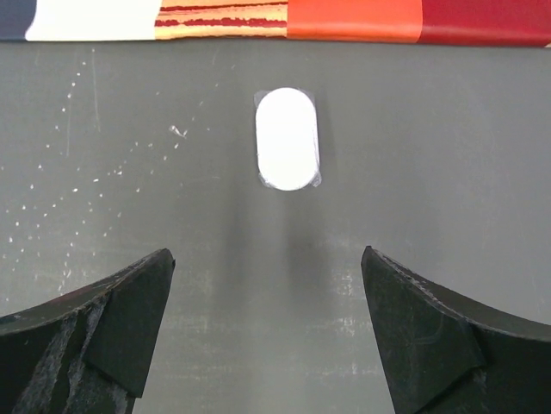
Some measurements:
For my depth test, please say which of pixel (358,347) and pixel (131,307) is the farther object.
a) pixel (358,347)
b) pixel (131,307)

a

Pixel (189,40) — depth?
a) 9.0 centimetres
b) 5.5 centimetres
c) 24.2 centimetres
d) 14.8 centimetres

c

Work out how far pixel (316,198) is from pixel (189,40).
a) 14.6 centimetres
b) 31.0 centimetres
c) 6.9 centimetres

a

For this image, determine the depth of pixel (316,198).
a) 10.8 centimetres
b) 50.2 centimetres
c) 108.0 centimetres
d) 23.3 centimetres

d

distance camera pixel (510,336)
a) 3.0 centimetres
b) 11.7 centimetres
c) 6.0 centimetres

c

